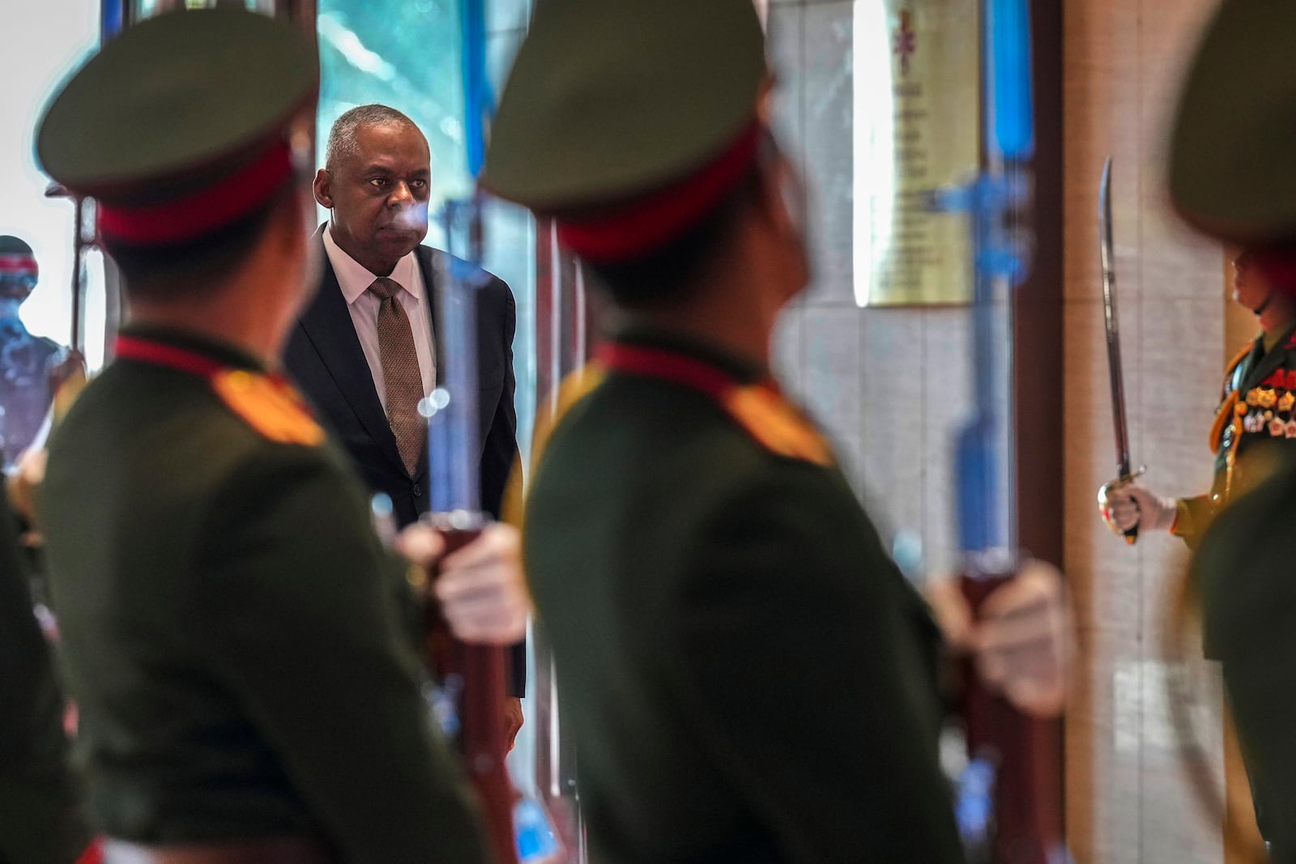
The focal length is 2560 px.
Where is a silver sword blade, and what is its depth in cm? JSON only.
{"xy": [1114, 320], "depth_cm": 405.5}
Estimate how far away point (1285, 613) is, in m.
2.396
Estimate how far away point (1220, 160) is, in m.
2.463
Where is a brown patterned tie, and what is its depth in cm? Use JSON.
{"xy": [401, 372], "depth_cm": 408.3}
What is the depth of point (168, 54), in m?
2.804
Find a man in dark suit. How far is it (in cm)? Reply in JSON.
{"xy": [398, 323], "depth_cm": 410.1}
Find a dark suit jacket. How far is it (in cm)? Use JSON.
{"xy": [366, 417], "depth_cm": 401.2}
